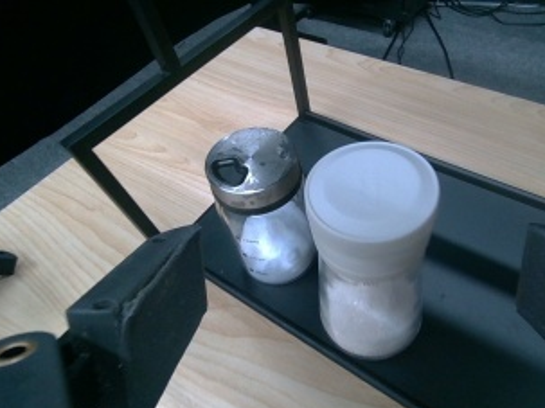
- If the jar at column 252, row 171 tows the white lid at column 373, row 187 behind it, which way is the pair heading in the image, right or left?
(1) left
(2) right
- (1)
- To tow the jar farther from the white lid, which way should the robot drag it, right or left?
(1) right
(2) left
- (2)
